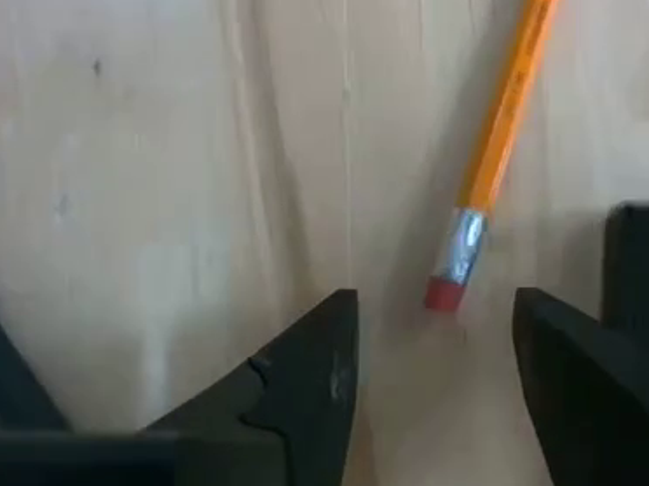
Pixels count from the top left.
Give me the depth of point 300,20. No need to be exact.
The depth is 11 centimeters.

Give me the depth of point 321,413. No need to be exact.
The depth is 7 centimeters.

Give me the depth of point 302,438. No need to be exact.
The depth is 6 centimeters.

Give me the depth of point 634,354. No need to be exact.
The depth is 7 centimeters.

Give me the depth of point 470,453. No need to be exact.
The depth is 11 centimeters.

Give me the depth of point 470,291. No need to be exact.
The depth is 11 centimeters.

